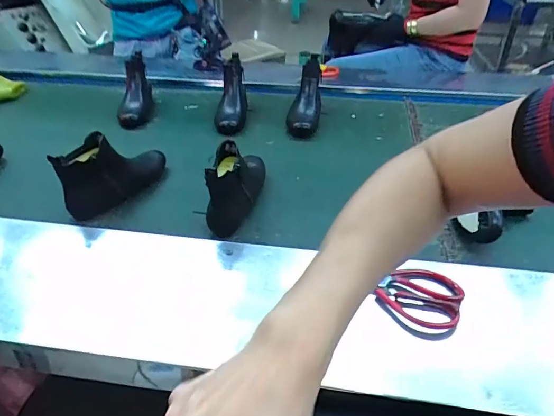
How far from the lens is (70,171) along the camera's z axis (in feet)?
2.311

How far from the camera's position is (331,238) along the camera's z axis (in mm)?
279

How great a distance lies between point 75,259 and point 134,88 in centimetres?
61.1

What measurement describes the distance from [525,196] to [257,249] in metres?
0.423

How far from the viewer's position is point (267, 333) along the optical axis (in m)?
0.243

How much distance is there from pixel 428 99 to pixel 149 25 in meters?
1.030

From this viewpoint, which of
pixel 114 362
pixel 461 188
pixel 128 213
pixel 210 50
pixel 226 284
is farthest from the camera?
pixel 210 50

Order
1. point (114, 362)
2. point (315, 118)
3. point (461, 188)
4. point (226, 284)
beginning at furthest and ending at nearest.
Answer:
point (315, 118), point (226, 284), point (114, 362), point (461, 188)

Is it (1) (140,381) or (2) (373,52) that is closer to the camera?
(1) (140,381)

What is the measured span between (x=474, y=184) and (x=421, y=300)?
290 mm

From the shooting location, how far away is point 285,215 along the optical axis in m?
0.783

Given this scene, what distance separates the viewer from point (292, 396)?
0.220 m

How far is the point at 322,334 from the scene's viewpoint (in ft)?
0.777

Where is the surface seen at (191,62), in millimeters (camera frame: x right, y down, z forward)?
(-324, -552, 1545)

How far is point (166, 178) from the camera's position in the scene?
0.895 m

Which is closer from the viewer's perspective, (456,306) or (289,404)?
(289,404)

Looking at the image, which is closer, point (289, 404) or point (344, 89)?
point (289, 404)

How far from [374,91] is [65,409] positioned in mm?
1204

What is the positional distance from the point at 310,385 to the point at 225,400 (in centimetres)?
4.7

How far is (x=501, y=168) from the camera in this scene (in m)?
0.297

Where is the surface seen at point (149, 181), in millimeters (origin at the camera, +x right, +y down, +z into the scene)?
(-269, -56, 859)

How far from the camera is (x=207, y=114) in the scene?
128.5cm

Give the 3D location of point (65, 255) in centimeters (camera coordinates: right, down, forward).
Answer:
(-34.5, 7.7, 66.6)
